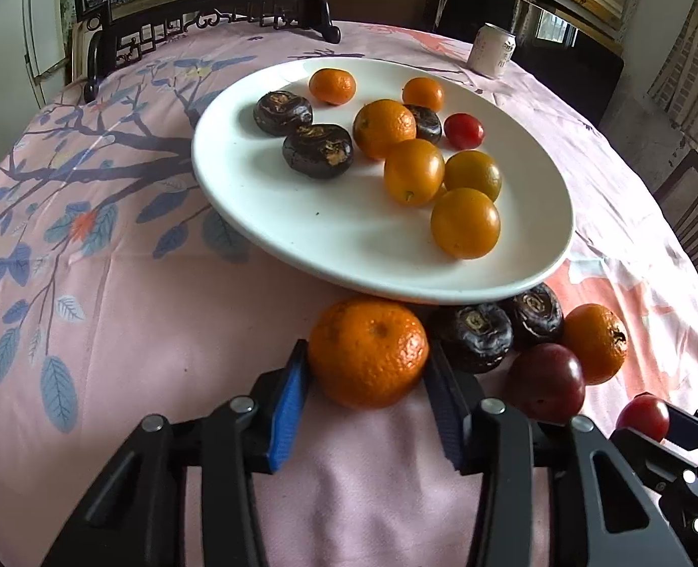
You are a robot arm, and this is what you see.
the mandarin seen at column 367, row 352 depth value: 101 mm.
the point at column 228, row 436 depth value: 67 mm.
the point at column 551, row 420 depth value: 101 mm.
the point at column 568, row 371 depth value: 99 mm.
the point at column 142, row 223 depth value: 151 mm.
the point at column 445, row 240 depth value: 144 mm.
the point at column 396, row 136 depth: 166 mm.
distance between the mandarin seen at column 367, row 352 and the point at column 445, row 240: 73 mm.
